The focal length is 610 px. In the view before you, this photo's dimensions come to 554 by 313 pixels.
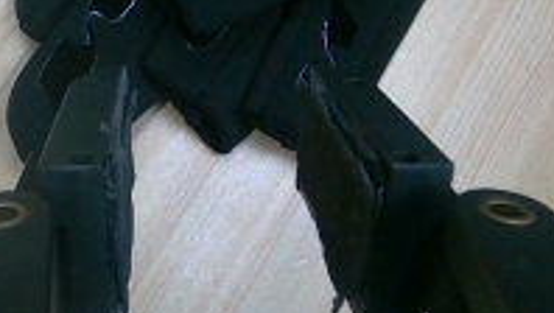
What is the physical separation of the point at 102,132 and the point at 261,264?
0.324ft

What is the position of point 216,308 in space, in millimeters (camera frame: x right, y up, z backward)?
(-17, -42, -169)

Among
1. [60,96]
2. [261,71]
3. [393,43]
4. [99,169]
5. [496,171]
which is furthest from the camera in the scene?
[496,171]

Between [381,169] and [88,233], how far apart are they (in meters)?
0.040

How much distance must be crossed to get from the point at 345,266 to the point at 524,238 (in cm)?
2.6

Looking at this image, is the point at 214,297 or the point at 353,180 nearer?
the point at 353,180

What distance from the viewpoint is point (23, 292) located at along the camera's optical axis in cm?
5.9

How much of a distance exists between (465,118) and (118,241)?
0.151 meters

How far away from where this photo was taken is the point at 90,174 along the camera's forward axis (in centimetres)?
7.6

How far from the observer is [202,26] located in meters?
0.160

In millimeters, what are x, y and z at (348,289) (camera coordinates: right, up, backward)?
(10, -19, -92)

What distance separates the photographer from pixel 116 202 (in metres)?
0.081

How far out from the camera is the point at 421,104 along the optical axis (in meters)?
0.201

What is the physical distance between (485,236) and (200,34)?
10.4cm

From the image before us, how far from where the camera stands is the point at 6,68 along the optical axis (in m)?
0.151

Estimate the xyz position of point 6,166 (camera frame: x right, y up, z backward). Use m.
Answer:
(-0.070, -0.003, -0.149)

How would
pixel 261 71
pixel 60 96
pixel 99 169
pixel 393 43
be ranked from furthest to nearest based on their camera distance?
pixel 393 43 > pixel 261 71 > pixel 60 96 > pixel 99 169

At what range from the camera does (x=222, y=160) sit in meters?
0.173

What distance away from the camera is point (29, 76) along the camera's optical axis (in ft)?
0.467

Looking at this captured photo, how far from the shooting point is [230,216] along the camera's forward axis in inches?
6.80

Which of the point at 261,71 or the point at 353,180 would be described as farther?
the point at 261,71
